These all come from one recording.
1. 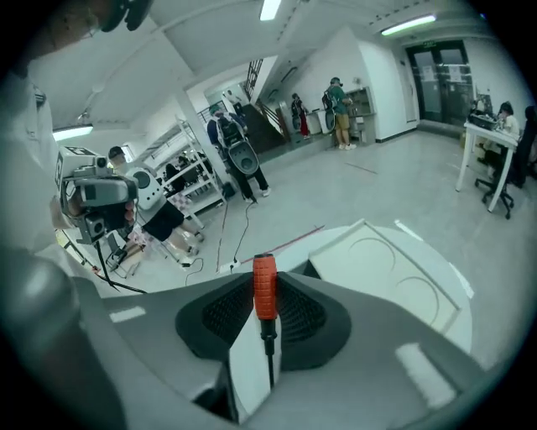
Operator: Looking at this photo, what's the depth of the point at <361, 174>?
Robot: 1.58 metres, roughly.
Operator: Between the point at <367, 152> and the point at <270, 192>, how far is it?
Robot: Roughly 2.12 metres.
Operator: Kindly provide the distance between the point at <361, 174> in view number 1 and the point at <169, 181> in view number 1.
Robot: 3.46 metres
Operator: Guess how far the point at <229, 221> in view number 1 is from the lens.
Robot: The camera is 1.93 metres from the point at <229, 221> in view number 1.
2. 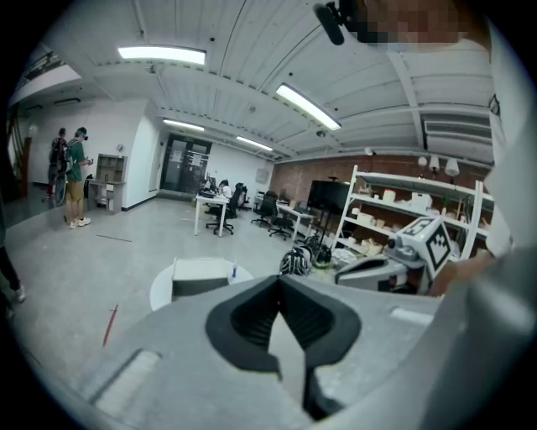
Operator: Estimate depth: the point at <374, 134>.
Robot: It's 1.98 metres away.
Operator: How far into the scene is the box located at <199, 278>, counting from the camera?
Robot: That's 0.48 metres.
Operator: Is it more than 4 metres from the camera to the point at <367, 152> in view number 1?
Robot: no
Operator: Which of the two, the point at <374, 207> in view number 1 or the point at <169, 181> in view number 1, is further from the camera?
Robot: It's the point at <169, 181> in view number 1.
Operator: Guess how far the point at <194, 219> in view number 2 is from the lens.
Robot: Somewhere near 2.95 metres.
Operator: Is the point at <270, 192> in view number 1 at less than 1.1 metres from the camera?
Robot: no
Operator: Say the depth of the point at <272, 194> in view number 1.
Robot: Around 2.09 metres.
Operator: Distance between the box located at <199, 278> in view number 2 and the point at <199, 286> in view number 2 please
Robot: Roughly 0.05 metres in a straight line.
